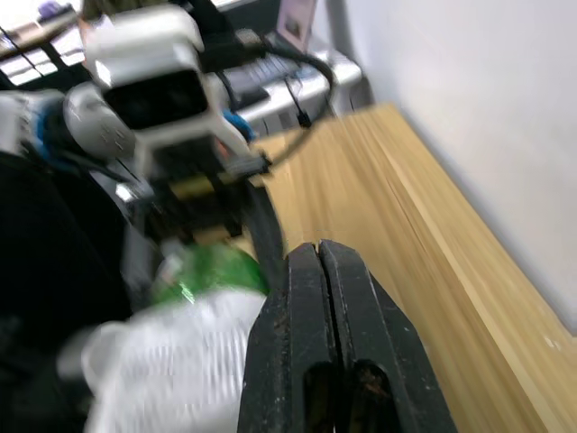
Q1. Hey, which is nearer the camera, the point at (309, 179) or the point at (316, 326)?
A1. the point at (316, 326)

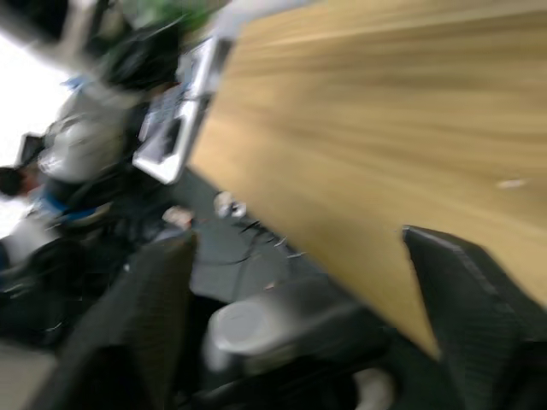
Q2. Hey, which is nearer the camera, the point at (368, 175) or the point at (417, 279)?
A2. the point at (417, 279)

